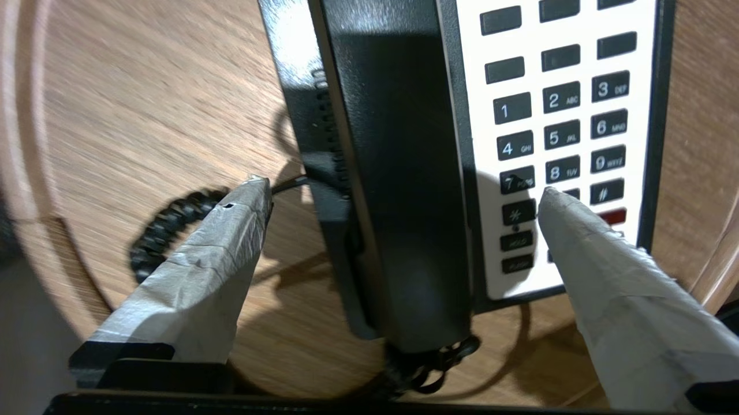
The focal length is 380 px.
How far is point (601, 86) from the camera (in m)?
0.162
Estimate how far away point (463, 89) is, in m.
0.155
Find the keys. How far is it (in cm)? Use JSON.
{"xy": [558, 135], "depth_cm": 16.8}
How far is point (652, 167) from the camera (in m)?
0.178
